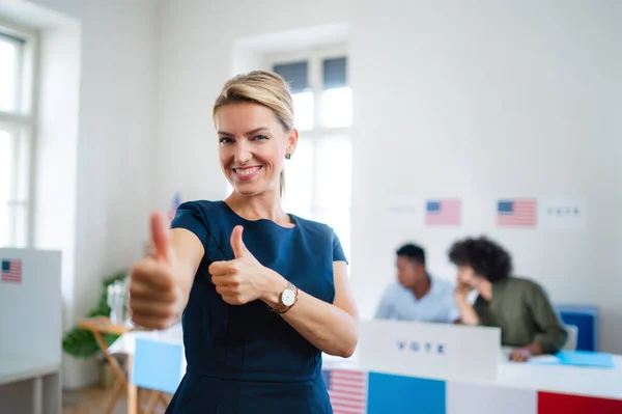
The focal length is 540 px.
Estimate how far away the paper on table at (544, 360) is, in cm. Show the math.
Edge pixels: (528, 362), (560, 361)
Actual size: about 16.8 cm
Apparent size = sqrt((560 - 528)^2 + (362 - 361)^2) = 32 px
Distance = focal length * actual size / apparent size = 540 * 16.8 / 32 = 283.5 cm
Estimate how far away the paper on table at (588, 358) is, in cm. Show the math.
Edge pixels: (555, 356), (612, 360)
Actual size: about 30.2 cm
Apparent size = sqrt((612 - 555)^2 + (360 - 356)^2) = 57 px
Distance = focal length * actual size / apparent size = 540 * 30.2 / 57 = 286.1 cm
